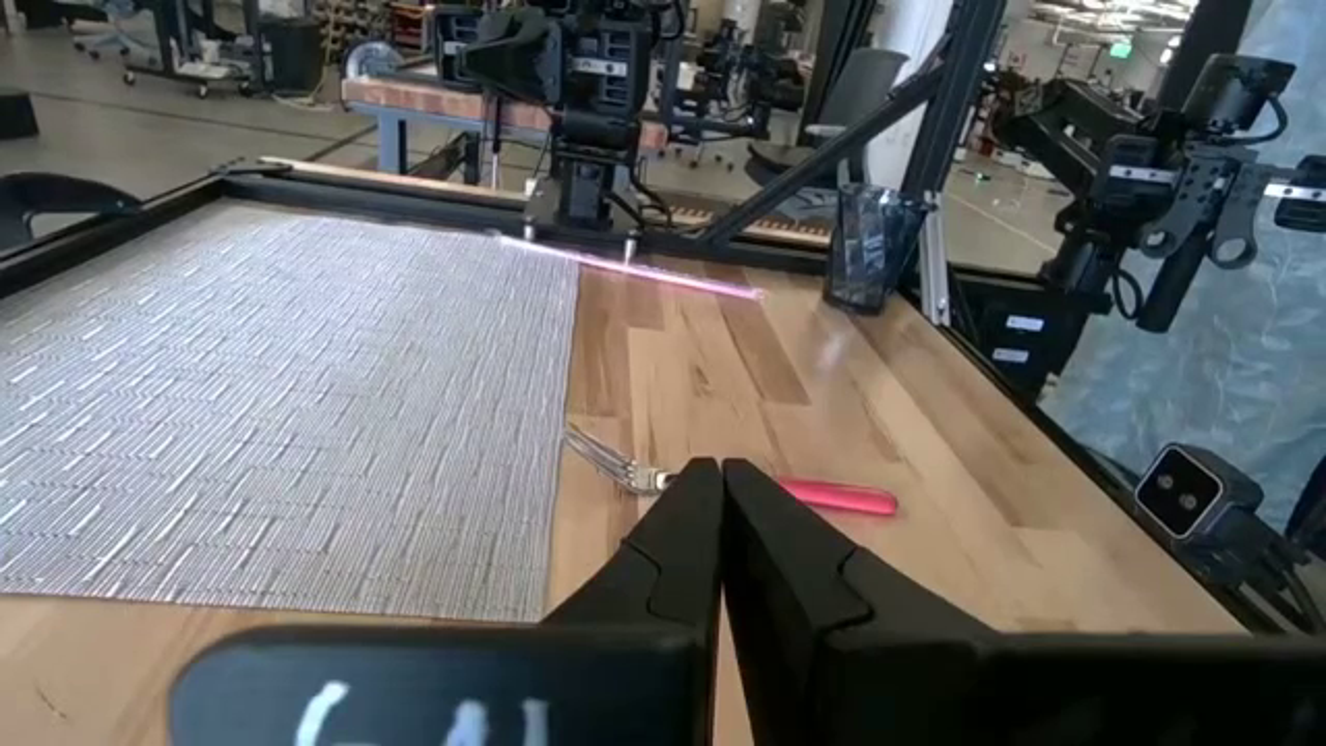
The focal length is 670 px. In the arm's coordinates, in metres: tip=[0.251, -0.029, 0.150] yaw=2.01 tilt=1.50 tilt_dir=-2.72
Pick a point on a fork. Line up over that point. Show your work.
Fork: at (643, 479)
Going straight down, the gripper lands: below the picture
Error right in the picture ~ -0.001 m
Error up in the picture ~ 0.226 m
Picture right, in the arm's axes = (cos(yaw), sin(yaw)) = (cos(2.01), sin(2.01)) = (-0.425, 0.905)
Picture up, in the arm's axes = (-sin(yaw), cos(yaw)) = (-0.905, -0.425)
Move = error right * picture right + error up * picture up = -0.001 * (-0.425, 0.905) + 0.226 * (-0.905, -0.425) = (-0.204, -0.097) m
New position = tip + move = (0.251, -0.029) + (-0.204, -0.097) = (0.047, -0.126) m
Distance to move = sqrt((-0.204)**2 + (-0.097)**2) = 0.226 m
Already lined up (within 0.02 m)? 0.226 >= 0.02, so no
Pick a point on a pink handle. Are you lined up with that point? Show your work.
Pink handle: at (873, 500)
Going straight down, the gripper lands: below the picture
Error right in the picture ~ 0.130 m
Error up in the picture ~ 0.227 m
Picture right, in the arm's axes = (cos(yaw), sin(yaw)) = (cos(2.01), sin(2.01)) = (-0.425, 0.905)
Picture up, in the arm's axes = (-sin(yaw), cos(yaw)) = (-0.905, -0.425)
Move = error right * picture right + error up * picture up = 0.130 * (-0.425, 0.905) + 0.227 * (-0.905, -0.425) = (-0.261, 0.021) m
New position = tip + move = (0.251, -0.029) + (-0.261, 0.021) = (-0.010, -0.008) m
Distance to move = sqrt((-0.261)**2 + 0.021**2) = 0.262 m
Lined up (within 0.02 m)? 0.262 >= 0.02, so no
